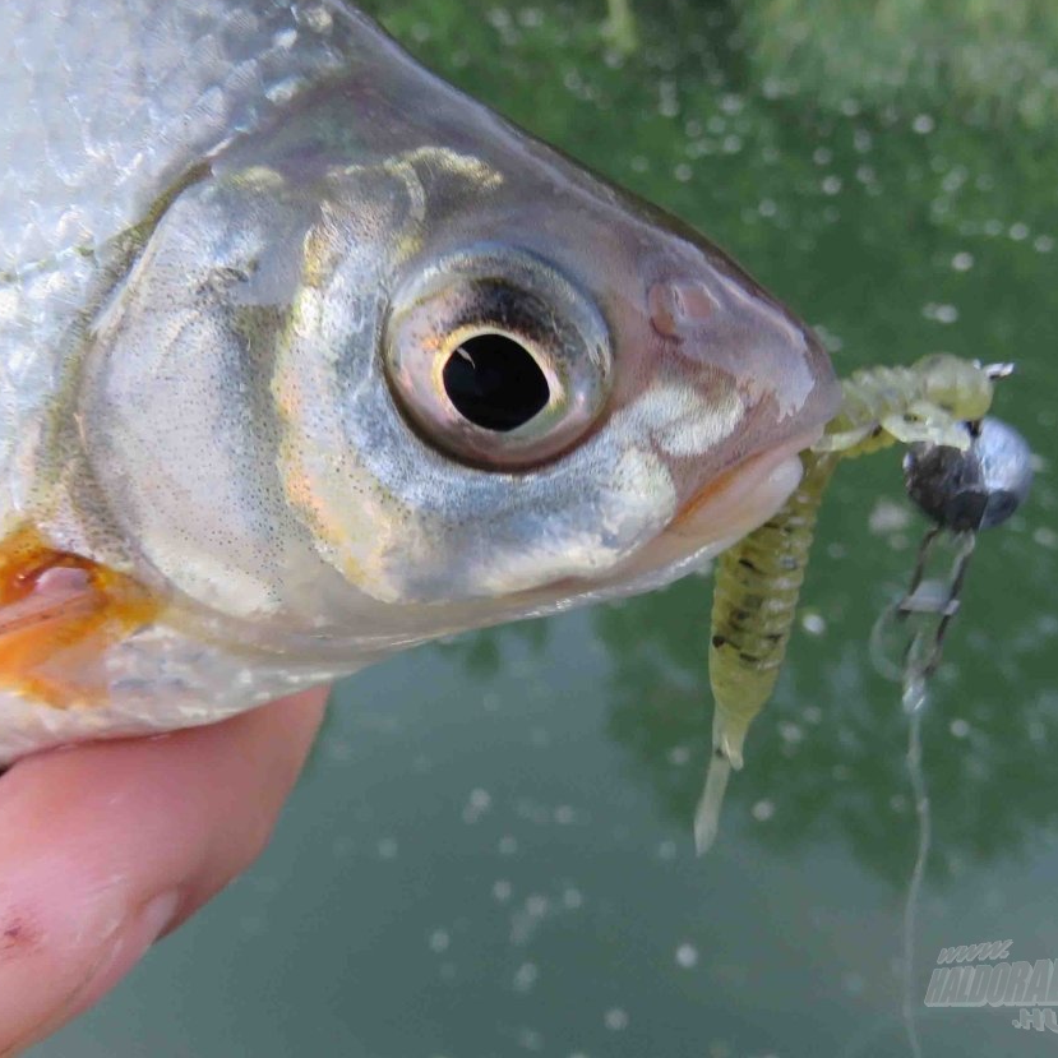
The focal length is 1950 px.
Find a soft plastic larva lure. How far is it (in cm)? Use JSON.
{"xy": [790, 531], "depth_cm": 12.3}
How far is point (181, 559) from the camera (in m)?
0.113
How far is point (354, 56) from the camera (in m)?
0.117
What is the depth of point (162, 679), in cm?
12.0
